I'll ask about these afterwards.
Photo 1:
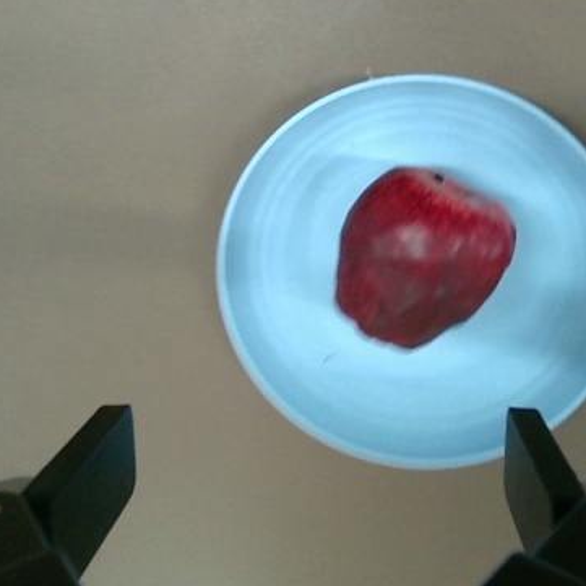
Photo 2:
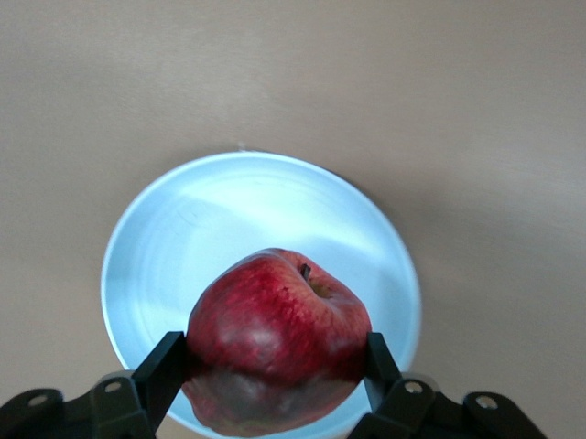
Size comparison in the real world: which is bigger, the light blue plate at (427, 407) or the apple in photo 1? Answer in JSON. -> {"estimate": "light blue plate"}
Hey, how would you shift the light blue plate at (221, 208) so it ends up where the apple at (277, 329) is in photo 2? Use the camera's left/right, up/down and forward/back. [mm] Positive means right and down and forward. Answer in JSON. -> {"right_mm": 40, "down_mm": 47, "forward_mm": -97}
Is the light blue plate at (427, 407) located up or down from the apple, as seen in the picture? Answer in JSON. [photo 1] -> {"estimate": "down"}
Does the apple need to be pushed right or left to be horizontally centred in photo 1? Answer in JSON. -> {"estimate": "left"}
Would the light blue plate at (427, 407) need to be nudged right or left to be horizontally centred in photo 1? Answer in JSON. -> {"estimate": "left"}
